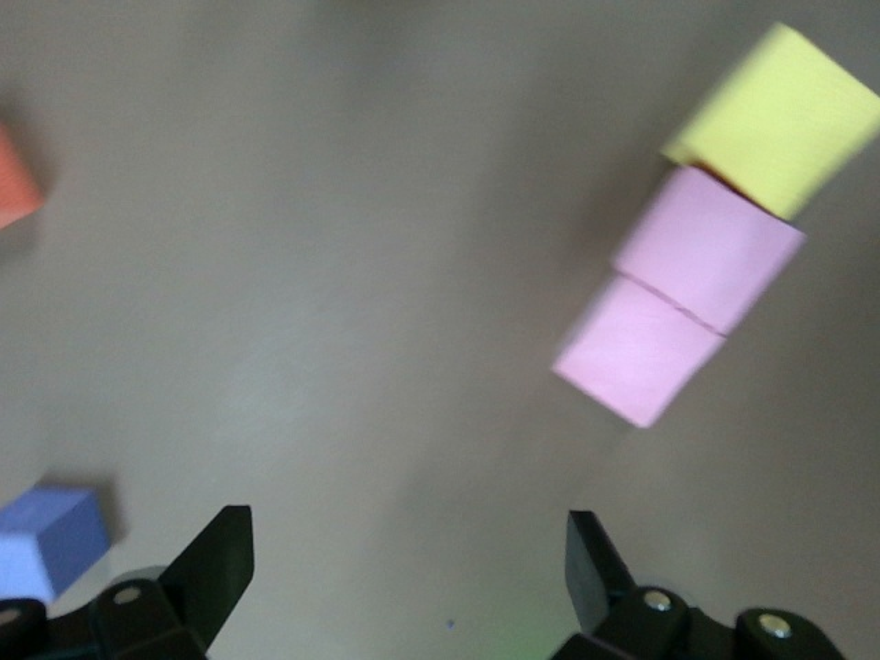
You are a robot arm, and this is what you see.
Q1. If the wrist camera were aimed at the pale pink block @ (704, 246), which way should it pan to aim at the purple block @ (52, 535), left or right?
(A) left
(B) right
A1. A

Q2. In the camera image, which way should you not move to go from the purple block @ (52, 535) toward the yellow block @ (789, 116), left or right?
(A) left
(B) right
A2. A

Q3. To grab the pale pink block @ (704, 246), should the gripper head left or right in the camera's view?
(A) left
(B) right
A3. B

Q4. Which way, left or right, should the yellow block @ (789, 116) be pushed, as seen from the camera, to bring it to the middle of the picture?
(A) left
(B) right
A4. A

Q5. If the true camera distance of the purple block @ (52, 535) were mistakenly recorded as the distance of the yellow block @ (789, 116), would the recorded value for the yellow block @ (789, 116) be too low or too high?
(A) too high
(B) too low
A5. A

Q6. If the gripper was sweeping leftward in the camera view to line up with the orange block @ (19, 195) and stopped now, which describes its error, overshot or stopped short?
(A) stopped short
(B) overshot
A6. A

